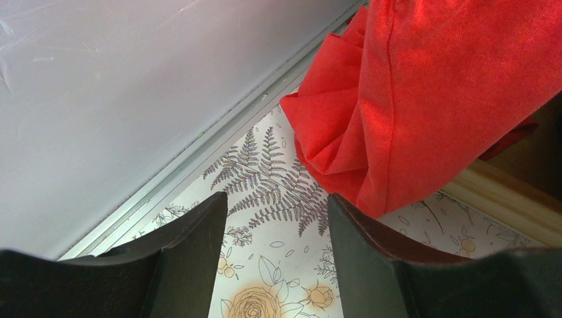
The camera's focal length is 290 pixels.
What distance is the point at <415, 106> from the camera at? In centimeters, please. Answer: 13.9
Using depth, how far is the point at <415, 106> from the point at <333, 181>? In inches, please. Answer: 4.5
